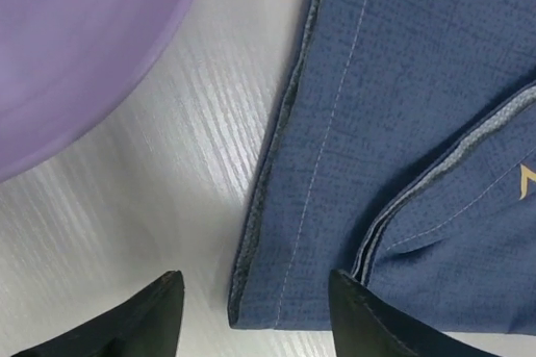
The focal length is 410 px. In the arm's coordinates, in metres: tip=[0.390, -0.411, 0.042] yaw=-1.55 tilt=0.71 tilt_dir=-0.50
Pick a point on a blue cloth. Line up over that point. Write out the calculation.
Blue cloth: pixel (407, 64)
Going straight down, the gripper lands at: (243, 270)
Gap right in the picture ≈ 0.066 m
Gap up in the picture ≈ 0.078 m
Picture right, in the arm's axes = (cos(yaw), sin(yaw)) = (cos(-1.55), sin(-1.55)) = (0.021, -1.000)
Picture up, in the arm's axes = (-sin(yaw), cos(yaw)) = (1.000, 0.021)
Move = gap right × picture right + gap up × picture up = 0.066 × (0.021, -1.000) + 0.078 × (1.000, 0.021) = (0.079, -0.064) m
Goal = tip + move = (0.390, -0.411) + (0.079, -0.064) = (0.469, -0.475) m
Length of the move = √(0.079² + (-0.064)²) = 0.102 m
Lined up before moving (within 0.02 m)? 0.102 ≥ 0.02, so no
